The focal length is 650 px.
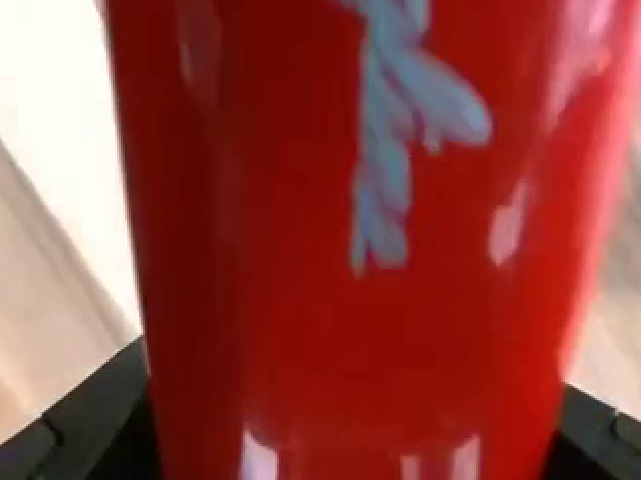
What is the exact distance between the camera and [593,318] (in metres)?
0.174

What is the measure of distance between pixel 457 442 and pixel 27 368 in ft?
0.495

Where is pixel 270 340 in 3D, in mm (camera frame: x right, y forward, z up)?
(-5, 61, -9)

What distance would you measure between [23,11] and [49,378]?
10.0 centimetres

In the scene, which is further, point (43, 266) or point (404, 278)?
point (43, 266)

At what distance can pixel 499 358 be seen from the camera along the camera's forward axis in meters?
0.062

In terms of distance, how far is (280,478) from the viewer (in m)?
0.065

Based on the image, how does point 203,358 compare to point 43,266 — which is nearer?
point 203,358

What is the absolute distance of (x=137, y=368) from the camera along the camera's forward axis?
0.087m

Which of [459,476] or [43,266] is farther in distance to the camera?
[43,266]

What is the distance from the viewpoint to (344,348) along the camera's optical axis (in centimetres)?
6.1

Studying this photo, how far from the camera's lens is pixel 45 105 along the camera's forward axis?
0.160 m

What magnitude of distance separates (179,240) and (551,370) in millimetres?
38

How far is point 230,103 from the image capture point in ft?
0.180

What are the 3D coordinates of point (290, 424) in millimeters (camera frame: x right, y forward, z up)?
(-3, 64, -18)

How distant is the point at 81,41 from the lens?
157 mm

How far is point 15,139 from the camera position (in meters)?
0.163

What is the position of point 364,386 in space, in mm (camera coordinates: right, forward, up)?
(4, 62, -14)

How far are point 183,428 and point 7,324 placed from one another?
13.1 centimetres

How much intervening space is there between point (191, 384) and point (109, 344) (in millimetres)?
122
